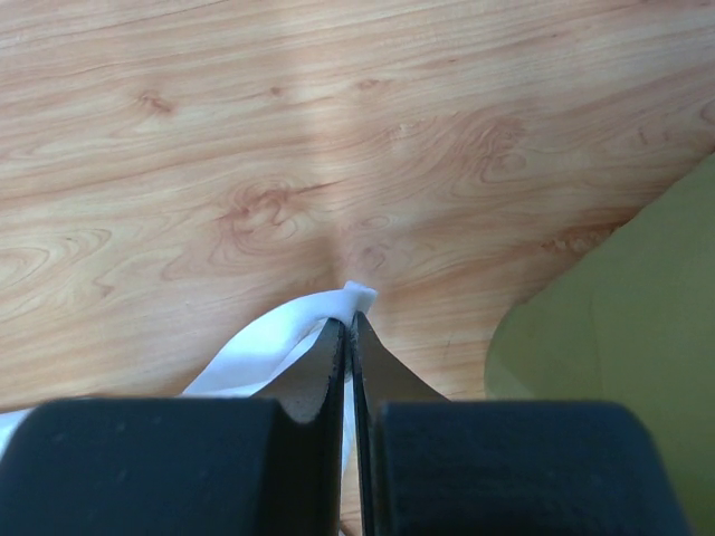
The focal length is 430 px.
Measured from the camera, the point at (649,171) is 22 cm away.
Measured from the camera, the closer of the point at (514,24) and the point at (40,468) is the point at (40,468).
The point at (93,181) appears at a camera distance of 21 cm.
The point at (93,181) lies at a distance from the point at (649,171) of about 28 cm.
